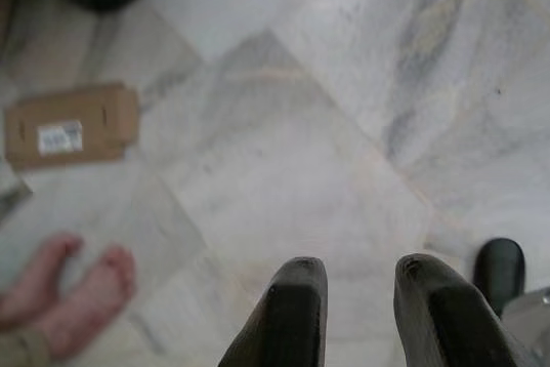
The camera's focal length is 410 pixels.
Exceeds 1 inch in width: the white label? Return a boolean.

true

